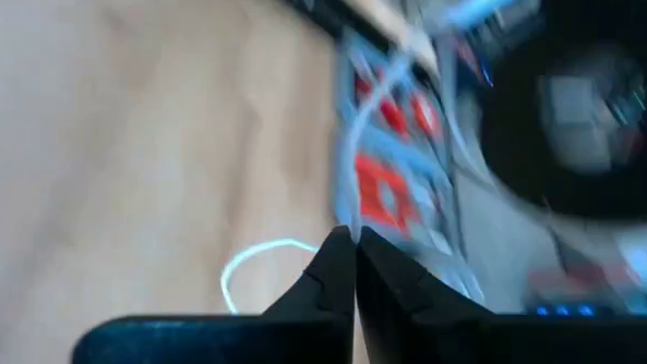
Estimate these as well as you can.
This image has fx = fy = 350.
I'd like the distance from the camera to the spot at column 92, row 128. 234 mm
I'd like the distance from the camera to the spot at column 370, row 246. 85 mm
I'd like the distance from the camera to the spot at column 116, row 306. 210 mm
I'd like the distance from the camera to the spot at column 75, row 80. 237 mm
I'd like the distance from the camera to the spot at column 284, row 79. 377 mm
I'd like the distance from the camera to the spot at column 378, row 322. 72 mm
